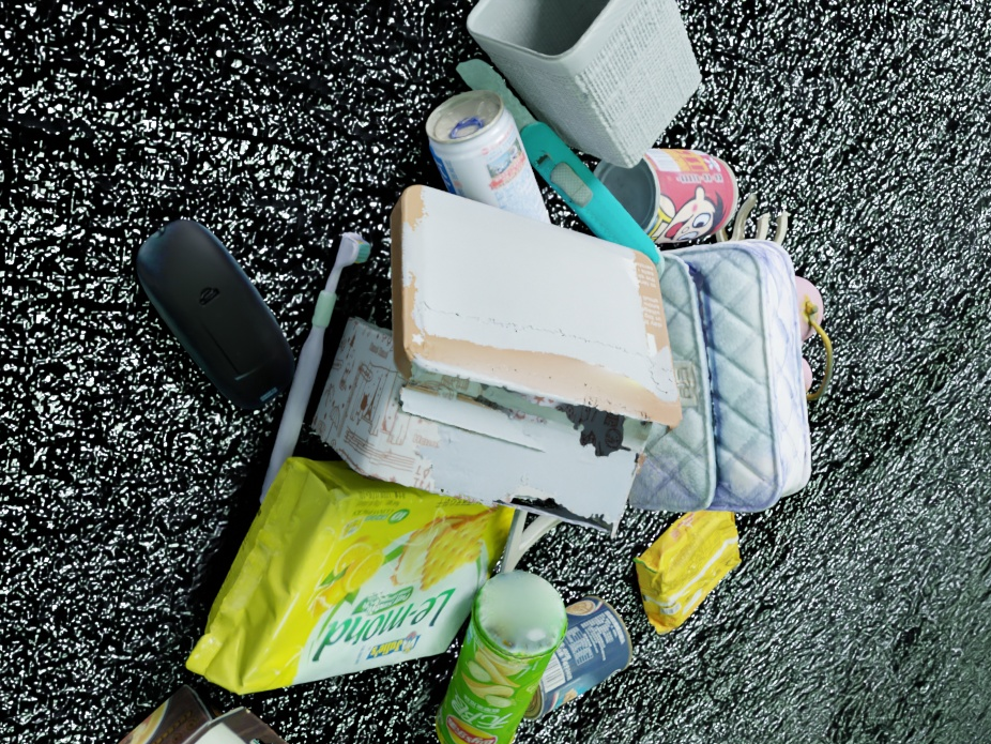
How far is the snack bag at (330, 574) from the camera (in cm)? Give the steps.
Edge pixels: (341, 461), (237, 693)
Physical size across the view: about 17.6 cm
Apparent size = sqrt((341 - 237)^2 + (693 - 461)^2) = 254 px
Focal length: about 980 px
Depth = focal length * physical size / apparent size = 980 * 17.6 / 254 = 67.9 cm
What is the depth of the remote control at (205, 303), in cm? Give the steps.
Edge pixels: (156, 232), (277, 395)
Physical size across the view: about 11.6 cm
Apparent size = sqrt((277 - 156)^2 + (395 - 232)^2) = 203 px
Depth = focal length * physical size / apparent size = 980 * 11.6 / 203 = 56.0 cm
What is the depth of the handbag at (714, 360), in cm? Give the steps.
Edge pixels: (726, 241), (721, 511)
Physical size across the view: about 19.5 cm
Apparent size = sqrt((726 - 721)^2 + (511 - 241)^2) = 270 px
Depth = focal length * physical size / apparent size = 980 * 19.5 / 270 = 70.8 cm
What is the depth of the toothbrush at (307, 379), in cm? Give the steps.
Edge pixels: (360, 234), (260, 499)
Physical size across the view: about 17.8 cm
Apparent size = sqrt((360 - 260)^2 + (499 - 234)^2) = 283 px
Depth = focal length * physical size / apparent size = 980 * 17.8 / 283 = 61.6 cm
